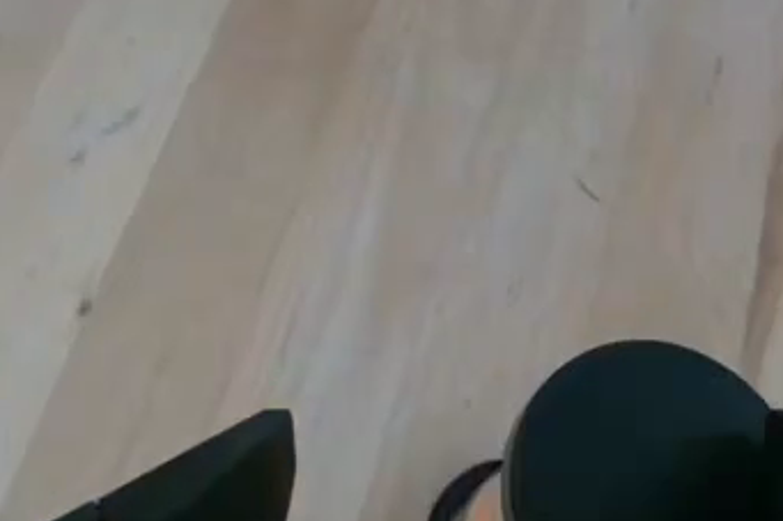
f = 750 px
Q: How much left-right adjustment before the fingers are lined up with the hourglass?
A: It comes to 13 mm right.
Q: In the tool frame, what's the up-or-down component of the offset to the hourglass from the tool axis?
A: About 5 mm down.
